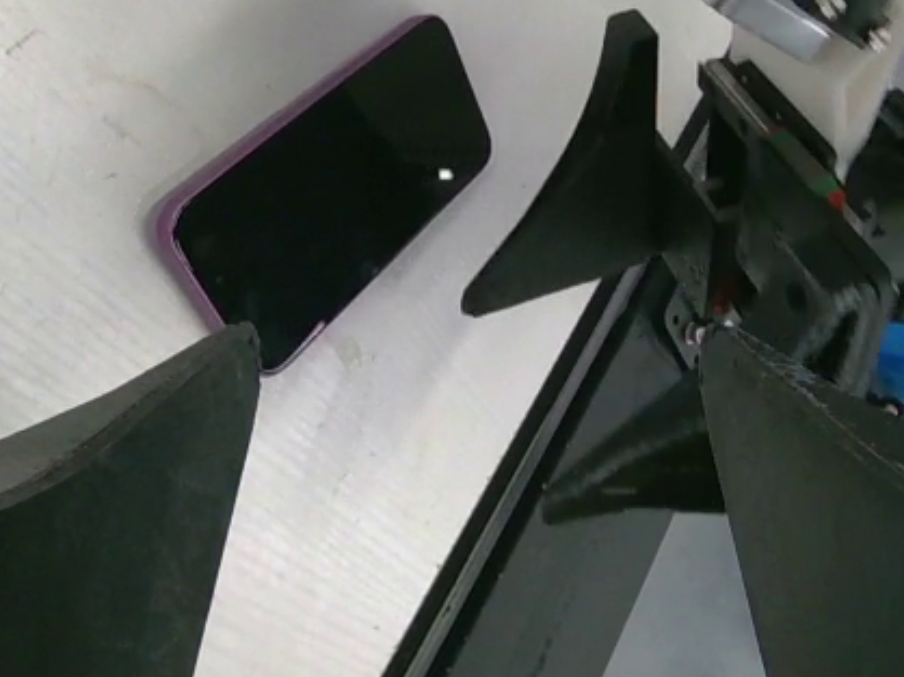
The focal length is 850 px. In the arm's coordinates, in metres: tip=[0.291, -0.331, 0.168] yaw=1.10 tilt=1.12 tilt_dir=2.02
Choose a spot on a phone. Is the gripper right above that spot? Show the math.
Phone: at (282, 230)
Going straight down, the gripper lands at: (81, 276)
Offset right in the image ~ 0.066 m
Offset up in the image ~ 0.010 m
Image right, in the arm's axes = (cos(yaw), sin(yaw)) = (cos(1.10), sin(1.10)) = (0.454, 0.891)
Image up, in the arm's axes = (-sin(yaw), cos(yaw)) = (-0.891, 0.454)
Move = offset right * image right + offset up * image up = 0.066 * (0.454, 0.891) + 0.010 * (-0.891, 0.454) = (0.021, 0.063) m
Target = tip + move = (0.291, -0.331) + (0.021, 0.063) = (0.312, -0.268) m
Distance to move = sqrt(0.021**2 + 0.063**2) = 0.066 m
Lined up (within 0.02 m)? 0.066 >= 0.02, so no
